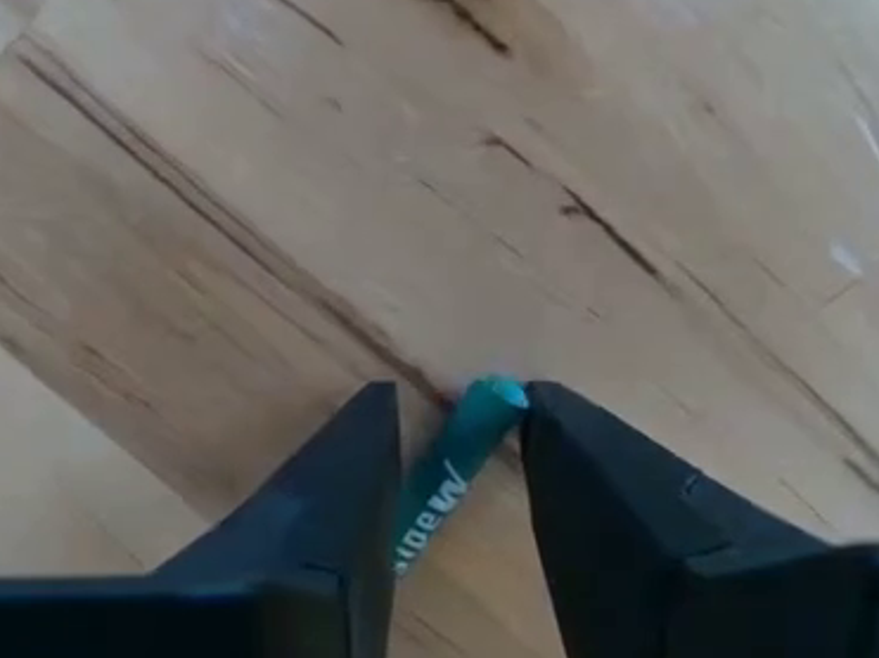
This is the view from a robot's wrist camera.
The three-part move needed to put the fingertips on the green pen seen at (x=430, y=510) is 0 centimetres left, 1 centimetre down and 1 centimetre back.
